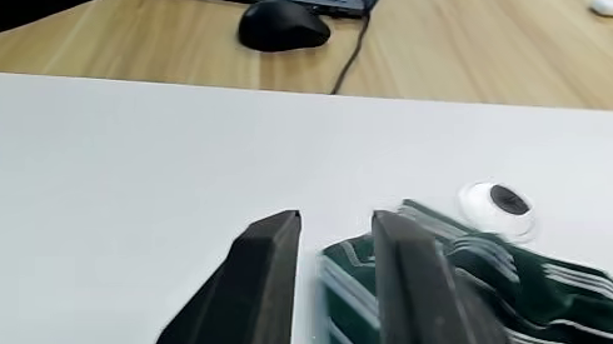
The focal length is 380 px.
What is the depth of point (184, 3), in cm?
42.3
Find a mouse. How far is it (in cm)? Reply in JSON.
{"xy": [274, 25], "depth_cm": 38.4}
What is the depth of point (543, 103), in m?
0.394
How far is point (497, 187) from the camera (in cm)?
28.8
